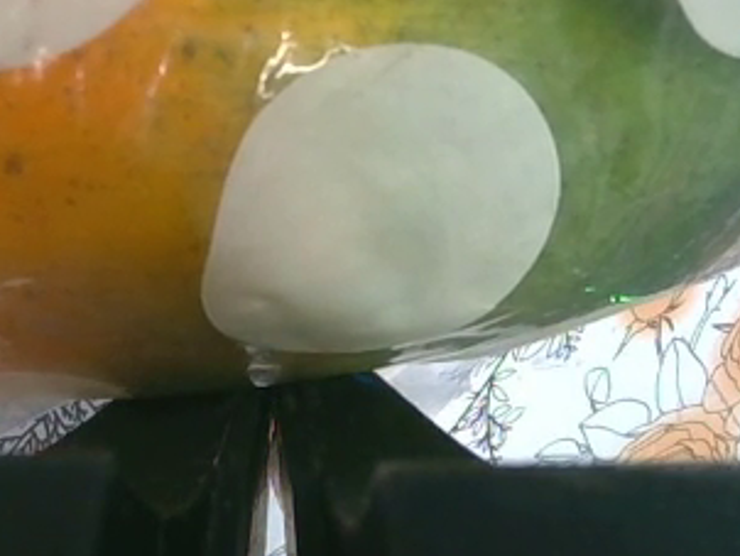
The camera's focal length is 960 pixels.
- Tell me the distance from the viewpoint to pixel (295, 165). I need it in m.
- 0.065 m
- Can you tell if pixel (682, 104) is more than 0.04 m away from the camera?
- yep
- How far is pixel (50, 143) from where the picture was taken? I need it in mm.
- 61 mm
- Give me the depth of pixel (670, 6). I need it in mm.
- 67 mm
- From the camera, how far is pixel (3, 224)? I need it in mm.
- 64 mm
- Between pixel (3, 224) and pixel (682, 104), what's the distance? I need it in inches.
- 2.0 in
